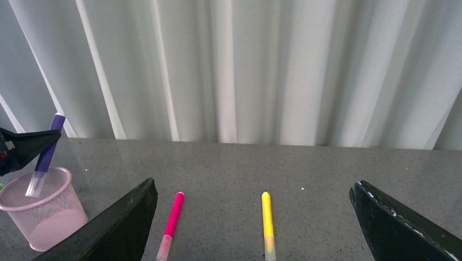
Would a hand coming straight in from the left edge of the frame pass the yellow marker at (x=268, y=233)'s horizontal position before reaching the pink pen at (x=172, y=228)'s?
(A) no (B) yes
(A)
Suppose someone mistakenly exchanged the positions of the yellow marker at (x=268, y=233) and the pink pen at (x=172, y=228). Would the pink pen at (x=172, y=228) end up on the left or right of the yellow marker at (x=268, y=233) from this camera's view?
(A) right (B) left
(A)
